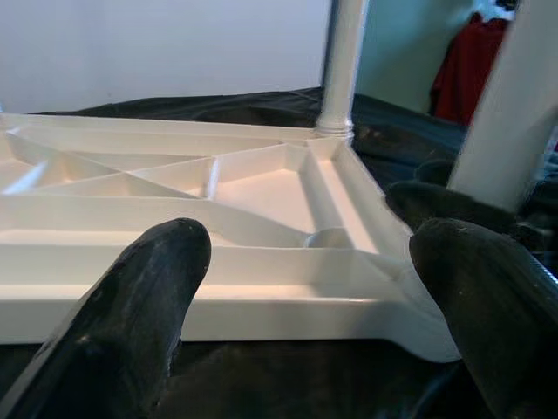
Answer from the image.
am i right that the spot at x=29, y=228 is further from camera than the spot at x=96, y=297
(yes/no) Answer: Yes
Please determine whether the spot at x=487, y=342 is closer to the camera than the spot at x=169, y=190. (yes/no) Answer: Yes
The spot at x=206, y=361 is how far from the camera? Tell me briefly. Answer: Approximately 200 mm.
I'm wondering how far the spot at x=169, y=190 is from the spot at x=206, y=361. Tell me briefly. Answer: Around 152 mm, point to point.
